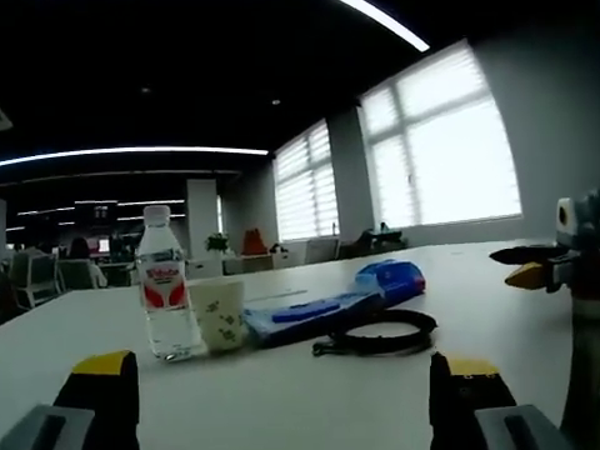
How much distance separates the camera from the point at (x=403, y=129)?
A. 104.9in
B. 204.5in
A

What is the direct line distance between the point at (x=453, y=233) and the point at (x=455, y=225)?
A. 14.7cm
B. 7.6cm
B

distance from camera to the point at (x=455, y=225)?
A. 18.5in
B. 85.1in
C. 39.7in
B

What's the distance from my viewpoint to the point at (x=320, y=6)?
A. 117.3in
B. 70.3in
B

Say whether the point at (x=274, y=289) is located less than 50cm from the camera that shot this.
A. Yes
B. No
B

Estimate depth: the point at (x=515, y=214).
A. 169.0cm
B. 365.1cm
A

